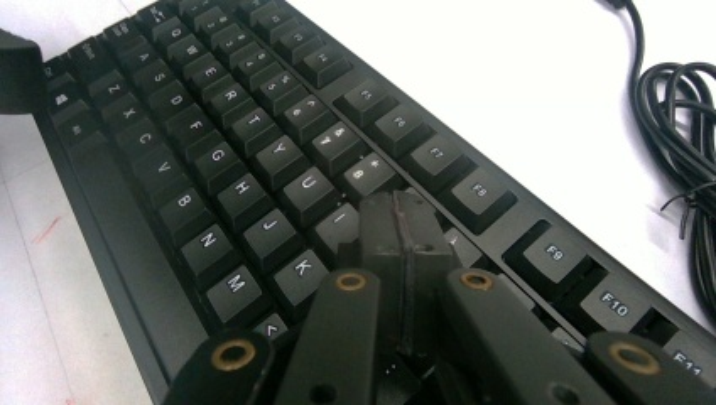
**Question:** Suppose the black keyboard at pixel (227,130) gets nudged to the right in the picture; would it end up more centred?
**Answer:** yes

**Question:** A hand reaching in from which edge of the photo is less likely to knock the black keyboard at pixel (227,130), right or left?
**Answer:** right

